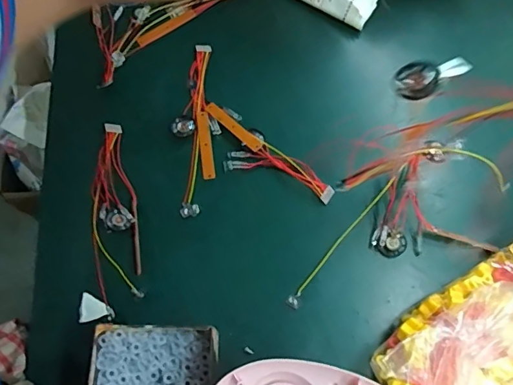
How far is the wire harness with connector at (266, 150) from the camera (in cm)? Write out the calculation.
Edges: (205, 110), (332, 196)
True size ≈ 16.6 cm
Size in the image = √((332 - 205)² + (196 - 110)²) = 153 px
Focal length ≈ 460 px
Depth = focal length · true size / size in the image = 460 · 16.6 / 153 = 49.9 cm
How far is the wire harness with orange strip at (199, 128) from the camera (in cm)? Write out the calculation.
Edges: (209, 45), (183, 218)
True size ≈ 19.6 cm
Size in the image = √((209 - 183)² + (218 - 45)²) = 175 px
Depth = focal length · true size / size in the image = 460 · 19.6 / 175 = 51.5 cm
